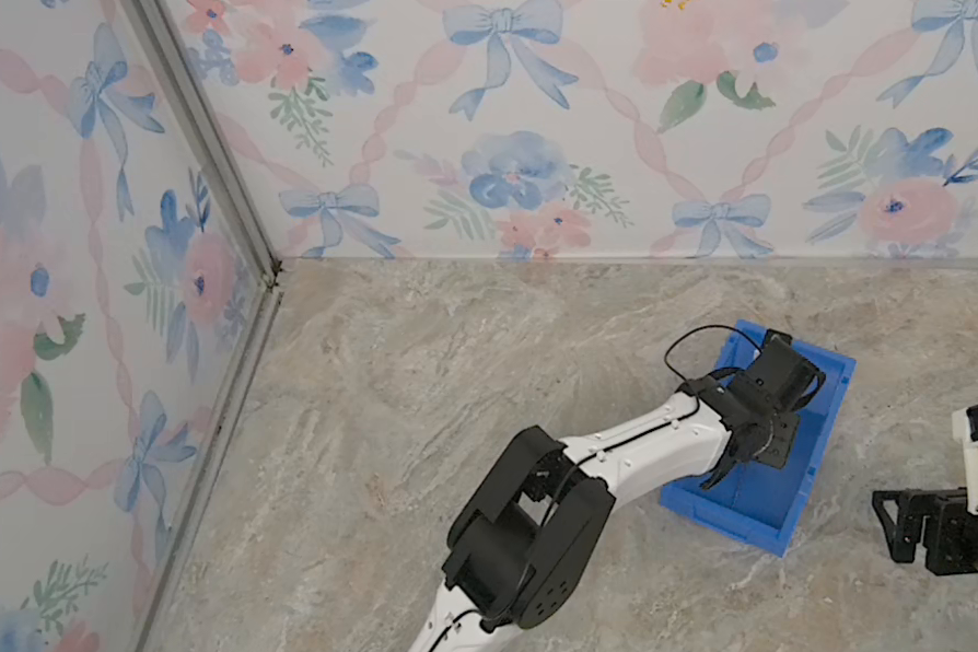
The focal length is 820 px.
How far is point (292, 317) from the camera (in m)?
1.164
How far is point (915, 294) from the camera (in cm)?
119.5
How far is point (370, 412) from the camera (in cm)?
106.9
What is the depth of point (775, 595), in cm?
91.3
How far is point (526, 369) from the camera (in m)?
1.105
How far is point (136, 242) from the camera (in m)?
0.957
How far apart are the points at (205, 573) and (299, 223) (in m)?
0.520
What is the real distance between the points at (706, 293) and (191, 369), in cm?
70.7
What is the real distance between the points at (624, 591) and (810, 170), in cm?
62.0
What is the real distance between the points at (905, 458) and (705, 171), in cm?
46.5
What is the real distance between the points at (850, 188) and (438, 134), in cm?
57.7
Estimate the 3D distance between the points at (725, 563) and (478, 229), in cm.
60.2
